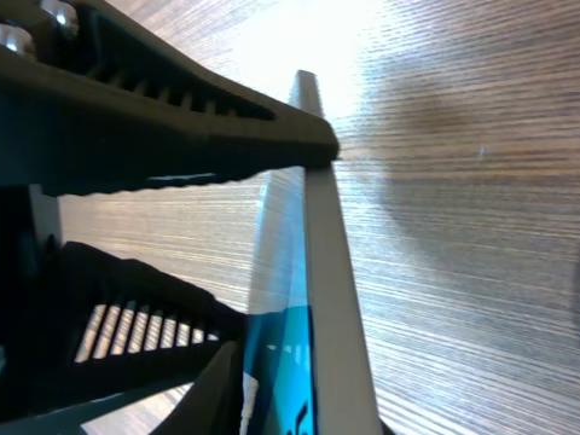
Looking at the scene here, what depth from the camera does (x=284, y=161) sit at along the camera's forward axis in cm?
8.0

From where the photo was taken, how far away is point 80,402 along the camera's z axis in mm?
100

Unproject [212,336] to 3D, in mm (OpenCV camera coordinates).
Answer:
(-26, 40, 129)

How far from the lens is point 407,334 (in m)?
0.210

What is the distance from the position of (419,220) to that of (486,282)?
4.1cm

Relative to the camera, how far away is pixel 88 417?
104 millimetres

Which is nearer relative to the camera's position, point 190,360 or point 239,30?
point 190,360

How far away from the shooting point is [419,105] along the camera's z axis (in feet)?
0.620

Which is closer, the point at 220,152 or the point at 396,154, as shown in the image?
the point at 220,152

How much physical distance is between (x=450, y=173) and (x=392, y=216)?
0.121ft

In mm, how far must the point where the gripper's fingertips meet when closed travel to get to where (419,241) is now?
126

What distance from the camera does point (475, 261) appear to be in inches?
7.17

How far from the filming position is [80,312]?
4.80 inches

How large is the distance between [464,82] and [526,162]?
4.3 cm

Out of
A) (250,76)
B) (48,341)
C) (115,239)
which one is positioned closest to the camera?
(48,341)

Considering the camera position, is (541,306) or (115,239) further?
(115,239)

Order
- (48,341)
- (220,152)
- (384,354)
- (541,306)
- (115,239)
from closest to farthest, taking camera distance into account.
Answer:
(220,152)
(48,341)
(541,306)
(384,354)
(115,239)

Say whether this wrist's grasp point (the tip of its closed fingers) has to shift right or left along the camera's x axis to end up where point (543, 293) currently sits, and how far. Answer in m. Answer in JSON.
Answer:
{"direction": "right", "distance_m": 0.109}

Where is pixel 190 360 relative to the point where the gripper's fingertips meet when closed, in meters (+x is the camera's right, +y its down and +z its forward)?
(-0.026, 0.008, 0.021)

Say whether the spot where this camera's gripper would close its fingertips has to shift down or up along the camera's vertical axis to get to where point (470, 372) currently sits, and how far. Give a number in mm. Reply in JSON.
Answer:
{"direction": "down", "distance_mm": 40}

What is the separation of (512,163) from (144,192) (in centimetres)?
31.3

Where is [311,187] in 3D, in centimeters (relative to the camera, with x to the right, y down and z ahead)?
(0.4, -0.6, 8.0)

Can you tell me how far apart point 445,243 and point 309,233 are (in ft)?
0.453

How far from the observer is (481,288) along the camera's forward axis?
18.2 cm

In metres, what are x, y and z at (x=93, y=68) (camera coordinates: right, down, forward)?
(-0.043, -0.032, 0.083)

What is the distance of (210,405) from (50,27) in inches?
2.91

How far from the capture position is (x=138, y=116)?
62mm
